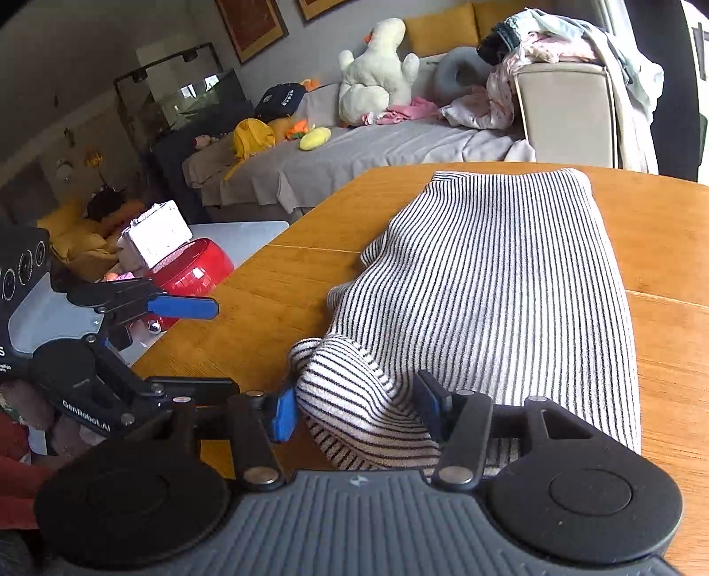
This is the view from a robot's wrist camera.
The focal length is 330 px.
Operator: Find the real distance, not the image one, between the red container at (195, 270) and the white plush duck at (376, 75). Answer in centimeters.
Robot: The red container at (195, 270) and the white plush duck at (376, 75) are 123.9 cm apart.
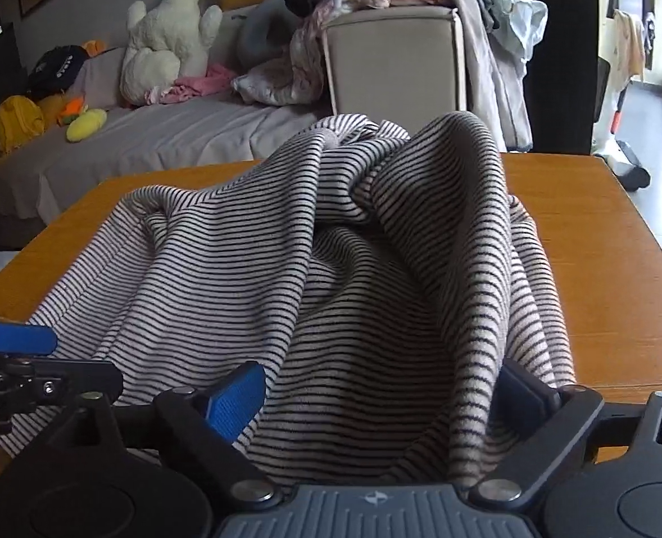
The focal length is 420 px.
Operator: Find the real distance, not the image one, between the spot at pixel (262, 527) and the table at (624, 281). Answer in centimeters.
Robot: The spot at pixel (262, 527) and the table at (624, 281) are 22.9 cm apart.
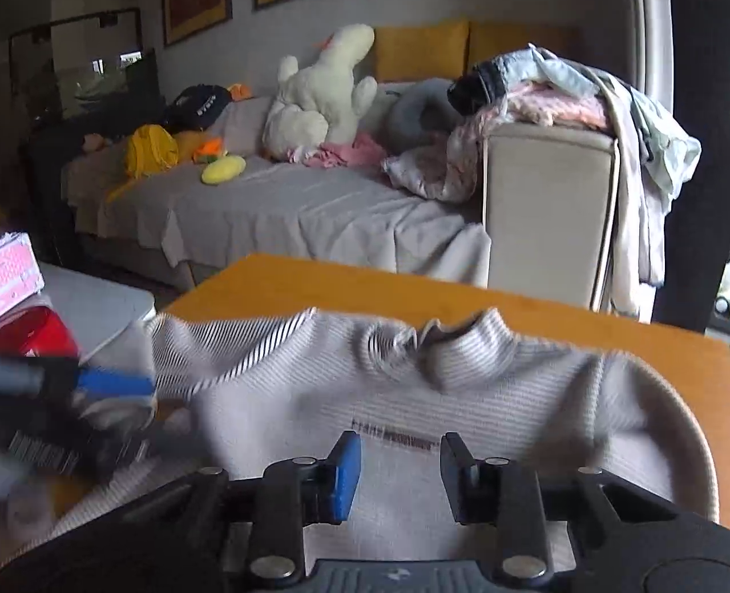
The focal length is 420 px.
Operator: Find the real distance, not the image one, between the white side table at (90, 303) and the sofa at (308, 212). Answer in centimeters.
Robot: The white side table at (90, 303) and the sofa at (308, 212) are 55.7 cm apart.
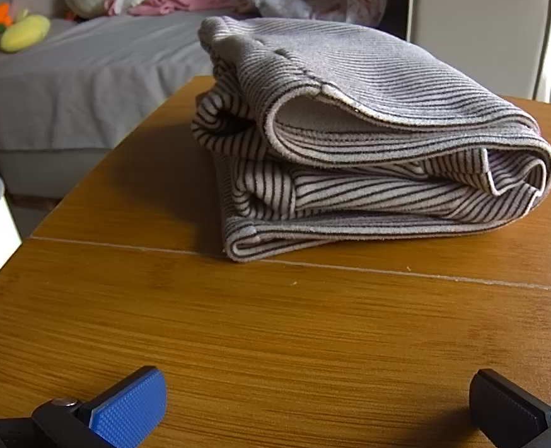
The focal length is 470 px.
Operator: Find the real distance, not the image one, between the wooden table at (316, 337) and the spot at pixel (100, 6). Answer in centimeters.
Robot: The wooden table at (316, 337) and the spot at pixel (100, 6) are 142.2 cm apart.
